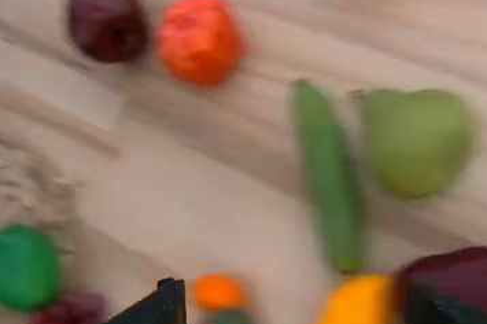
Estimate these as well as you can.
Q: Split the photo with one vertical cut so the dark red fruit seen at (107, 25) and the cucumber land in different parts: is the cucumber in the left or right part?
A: right
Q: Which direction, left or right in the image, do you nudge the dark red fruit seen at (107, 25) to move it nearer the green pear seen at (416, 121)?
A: right
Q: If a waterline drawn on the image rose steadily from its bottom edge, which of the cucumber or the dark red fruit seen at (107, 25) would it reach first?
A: the cucumber
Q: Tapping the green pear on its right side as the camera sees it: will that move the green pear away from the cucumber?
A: no
